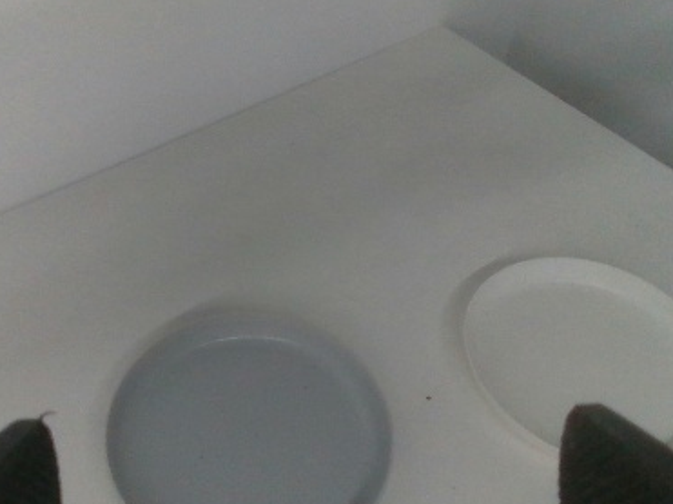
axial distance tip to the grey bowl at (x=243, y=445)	366 mm
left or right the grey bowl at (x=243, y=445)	Left
